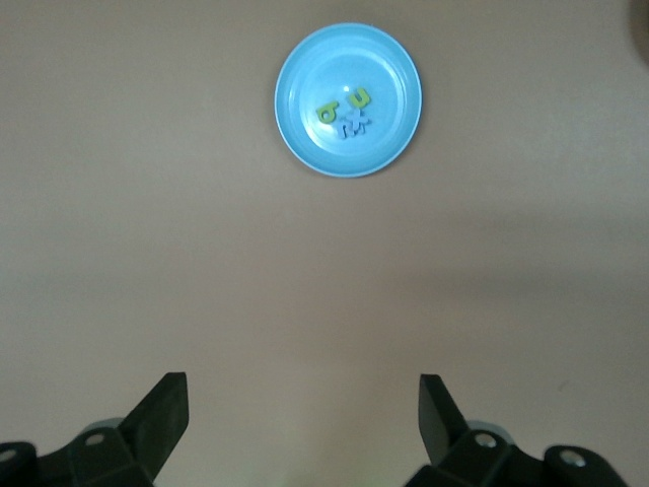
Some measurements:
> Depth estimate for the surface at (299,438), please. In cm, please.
64.9
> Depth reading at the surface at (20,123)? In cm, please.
59.9
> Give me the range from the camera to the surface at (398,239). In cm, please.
58.0
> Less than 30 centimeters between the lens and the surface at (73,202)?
no
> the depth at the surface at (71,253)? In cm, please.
62.9
